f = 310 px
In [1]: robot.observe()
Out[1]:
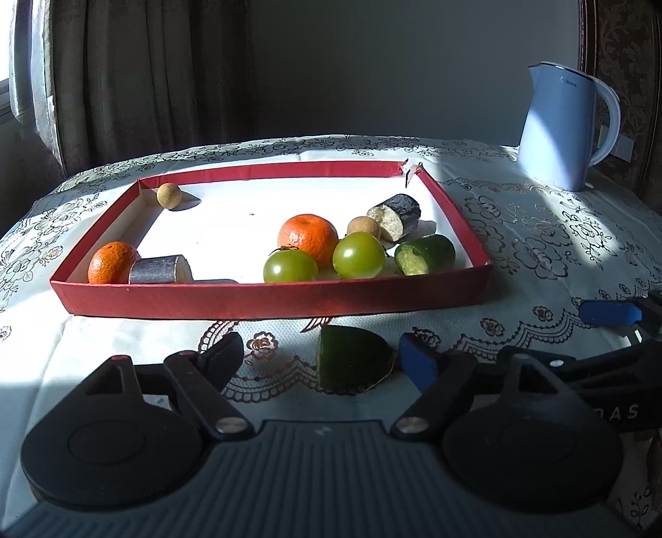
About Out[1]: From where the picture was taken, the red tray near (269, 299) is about 175 millimetres away.
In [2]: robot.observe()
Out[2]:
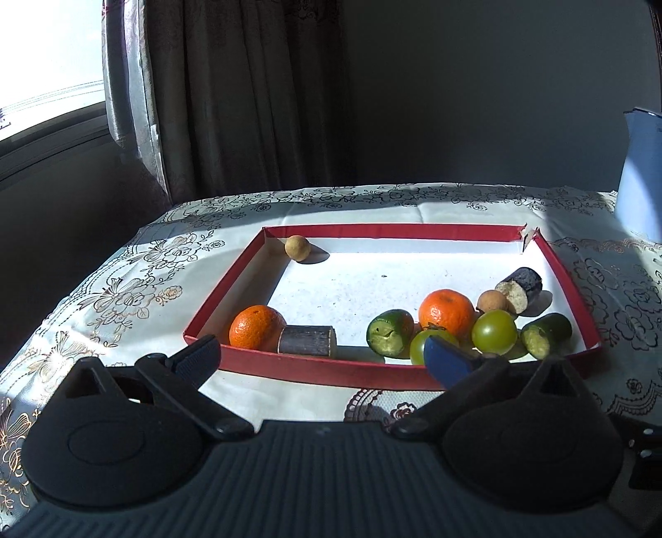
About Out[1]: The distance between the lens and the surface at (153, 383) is 83 millimetres.
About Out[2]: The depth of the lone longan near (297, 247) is 336 millimetres.
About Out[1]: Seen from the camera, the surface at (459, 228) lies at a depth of 231 millimetres.
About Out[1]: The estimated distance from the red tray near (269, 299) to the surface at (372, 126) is 1159 millimetres.
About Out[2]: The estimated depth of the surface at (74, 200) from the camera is 564 millimetres.
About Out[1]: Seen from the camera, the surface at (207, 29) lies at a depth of 792 millimetres.
